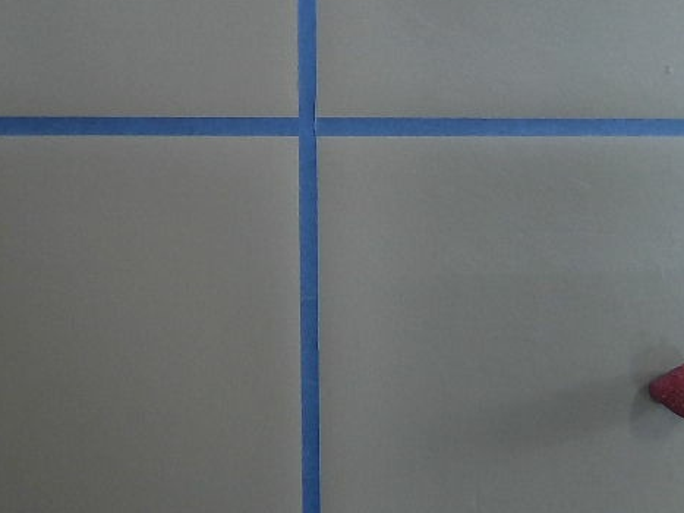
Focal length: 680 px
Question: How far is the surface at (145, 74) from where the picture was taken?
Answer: 35.6 centimeters.

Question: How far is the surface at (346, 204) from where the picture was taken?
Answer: 37.5 centimeters.

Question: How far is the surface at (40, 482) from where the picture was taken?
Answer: 35.8 centimeters.

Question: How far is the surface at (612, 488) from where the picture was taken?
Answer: 40.5 centimeters.

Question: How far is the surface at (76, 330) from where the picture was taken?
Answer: 35.7 centimeters.

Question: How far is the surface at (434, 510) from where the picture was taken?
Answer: 39.0 centimeters.

